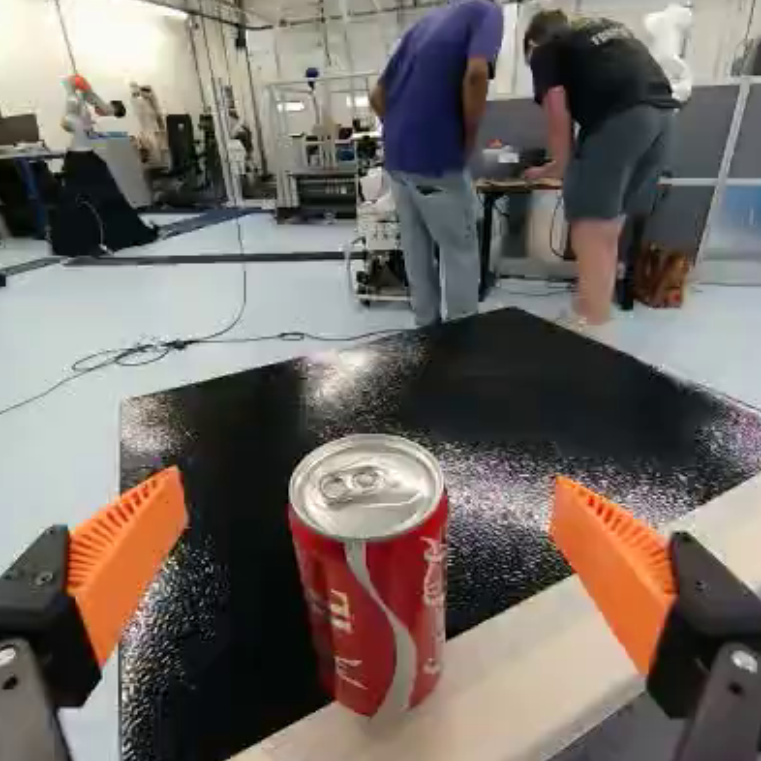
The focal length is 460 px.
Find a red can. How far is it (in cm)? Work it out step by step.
Pixel: (374, 608)
Edges: (301, 575), (444, 575)
Size in pixels = 444 − 301 = 143 px
Real size ≈ 4.9 cm
Depth = focal length × real size ÷ size in pixels = 460 × 4.9 ÷ 143 = 15.8 cm
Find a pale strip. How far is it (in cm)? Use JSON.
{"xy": [512, 703], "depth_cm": 19.0}
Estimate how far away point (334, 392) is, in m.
0.436
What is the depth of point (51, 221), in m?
4.868
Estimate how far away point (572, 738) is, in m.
0.182
